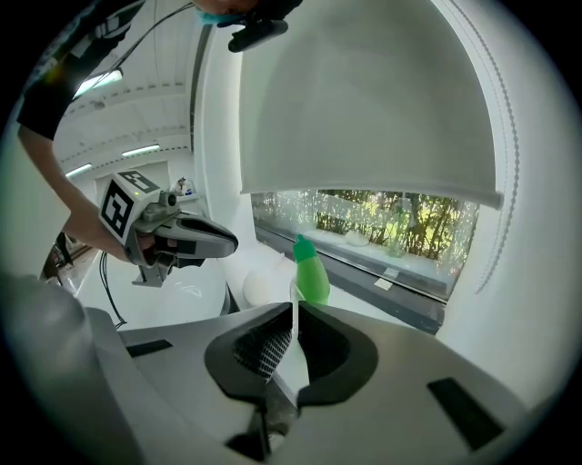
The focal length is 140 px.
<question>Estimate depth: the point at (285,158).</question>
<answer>35.1 centimetres</answer>
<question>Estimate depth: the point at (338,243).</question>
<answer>60.6 centimetres</answer>
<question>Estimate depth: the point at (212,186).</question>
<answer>62.5 centimetres</answer>
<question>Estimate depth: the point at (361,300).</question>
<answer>36.7 centimetres</answer>
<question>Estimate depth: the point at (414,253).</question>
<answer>37.3 centimetres</answer>
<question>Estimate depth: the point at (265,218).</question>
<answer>111.0 centimetres</answer>
